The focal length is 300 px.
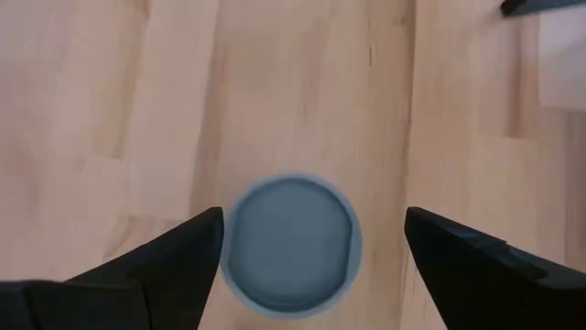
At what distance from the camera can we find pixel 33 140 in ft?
0.605

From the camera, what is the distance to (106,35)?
0.639ft

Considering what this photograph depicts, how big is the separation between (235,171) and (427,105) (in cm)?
13.9

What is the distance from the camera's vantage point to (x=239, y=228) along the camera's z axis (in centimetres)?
13.5

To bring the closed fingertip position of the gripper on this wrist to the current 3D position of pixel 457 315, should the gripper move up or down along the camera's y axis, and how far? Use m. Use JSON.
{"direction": "down", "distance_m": 0.022}

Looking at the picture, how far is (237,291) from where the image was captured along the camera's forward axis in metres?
0.129

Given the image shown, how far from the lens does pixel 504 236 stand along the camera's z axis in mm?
199

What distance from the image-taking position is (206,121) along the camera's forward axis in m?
0.193

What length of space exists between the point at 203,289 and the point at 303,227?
0.199 ft

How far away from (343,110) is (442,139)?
7.2 centimetres

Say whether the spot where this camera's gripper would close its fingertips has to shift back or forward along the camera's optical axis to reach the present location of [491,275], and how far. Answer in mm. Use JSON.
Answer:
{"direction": "back", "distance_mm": 41}

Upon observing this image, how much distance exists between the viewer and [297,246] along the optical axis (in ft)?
0.451

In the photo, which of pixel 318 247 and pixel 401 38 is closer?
pixel 318 247

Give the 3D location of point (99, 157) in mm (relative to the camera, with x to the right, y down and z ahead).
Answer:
(-120, -6, 186)

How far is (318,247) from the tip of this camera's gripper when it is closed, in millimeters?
34

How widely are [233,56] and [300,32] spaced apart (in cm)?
5.0

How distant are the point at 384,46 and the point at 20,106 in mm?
243

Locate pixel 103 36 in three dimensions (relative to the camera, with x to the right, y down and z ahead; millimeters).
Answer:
(-123, -86, 195)

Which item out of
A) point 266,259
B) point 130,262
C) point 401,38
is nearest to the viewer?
point 130,262

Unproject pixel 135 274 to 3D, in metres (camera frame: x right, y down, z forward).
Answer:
(-0.031, 0.022, 0.059)

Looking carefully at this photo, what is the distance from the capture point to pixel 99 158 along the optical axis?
0.186 metres

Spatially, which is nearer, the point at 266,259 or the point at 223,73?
the point at 266,259

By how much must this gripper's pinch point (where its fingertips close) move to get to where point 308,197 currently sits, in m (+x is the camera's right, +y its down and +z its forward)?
(-0.002, -0.004, 0.030)

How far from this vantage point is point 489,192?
202 mm

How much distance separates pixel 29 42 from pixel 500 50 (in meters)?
0.323

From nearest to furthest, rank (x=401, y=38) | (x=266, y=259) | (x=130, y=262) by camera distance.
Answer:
(x=130, y=262) → (x=266, y=259) → (x=401, y=38)

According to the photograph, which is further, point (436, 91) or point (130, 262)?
point (436, 91)
